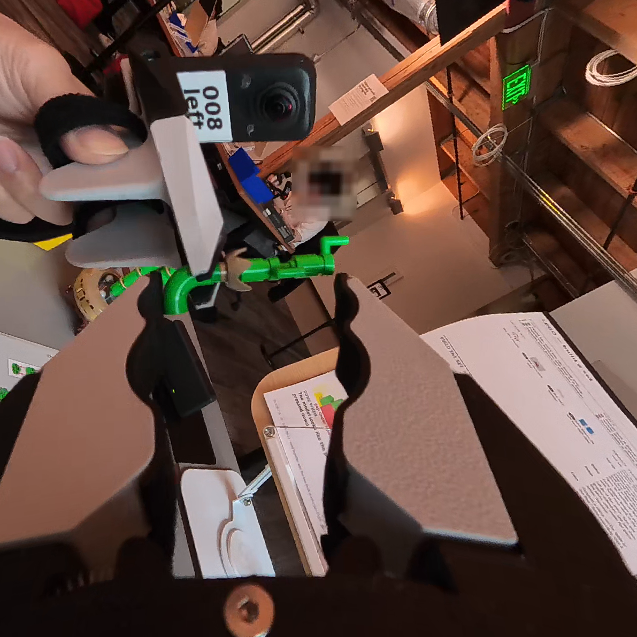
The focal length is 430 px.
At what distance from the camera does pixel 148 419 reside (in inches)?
3.00

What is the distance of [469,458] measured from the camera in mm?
78

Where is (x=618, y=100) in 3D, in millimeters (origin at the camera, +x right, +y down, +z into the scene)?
(2372, -1782, 3922)

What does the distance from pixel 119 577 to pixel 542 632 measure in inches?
2.07

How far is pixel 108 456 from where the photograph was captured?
0.069m

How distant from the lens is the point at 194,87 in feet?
0.752

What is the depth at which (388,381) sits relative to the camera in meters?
0.092

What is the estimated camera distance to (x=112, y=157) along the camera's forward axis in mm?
148

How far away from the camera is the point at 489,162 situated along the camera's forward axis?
5.297 m

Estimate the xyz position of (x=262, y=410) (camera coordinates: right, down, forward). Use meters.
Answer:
(-0.073, 0.109, 0.506)

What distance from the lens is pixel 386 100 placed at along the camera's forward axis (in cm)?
363.8

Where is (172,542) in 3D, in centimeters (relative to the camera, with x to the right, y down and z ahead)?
(-14.1, 21.0, 38.9)

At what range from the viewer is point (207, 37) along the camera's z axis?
338.9 centimetres
